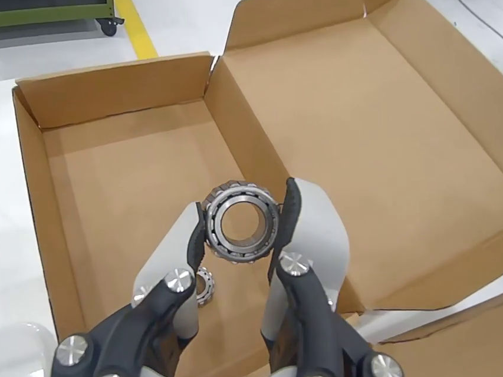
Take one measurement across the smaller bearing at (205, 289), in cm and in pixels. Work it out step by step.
Physical size ≈ 3.2 cm
Opposite edges: (205, 268), (205, 304)
Size in the image = 304 − 268 = 36 px
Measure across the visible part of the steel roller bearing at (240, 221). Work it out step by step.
Physical size ≈ 3.7 cm
Opposite edges: (240, 181), (240, 262)
Size in the image = 262 − 181 = 81 px
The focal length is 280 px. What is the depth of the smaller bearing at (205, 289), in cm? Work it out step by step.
Depth = focal length × physical size ÷ size in the image = 280 × 3.2 ÷ 36 = 24.9 cm
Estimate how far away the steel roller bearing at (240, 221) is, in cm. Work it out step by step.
Depth = focal length × physical size ÷ size in the image = 280 × 3.7 ÷ 81 = 12.8 cm
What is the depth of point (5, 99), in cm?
33.2
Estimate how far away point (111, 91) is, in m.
0.31
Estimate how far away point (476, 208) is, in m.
0.25
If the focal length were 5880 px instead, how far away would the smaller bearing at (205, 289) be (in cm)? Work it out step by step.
Depth = focal length × physical size ÷ size in the image = 5880 × 3.2 ÷ 36 = 522.7 cm
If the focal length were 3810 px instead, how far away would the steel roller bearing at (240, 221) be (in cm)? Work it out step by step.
Depth = focal length × physical size ÷ size in the image = 3810 × 3.7 ÷ 81 = 174.0 cm
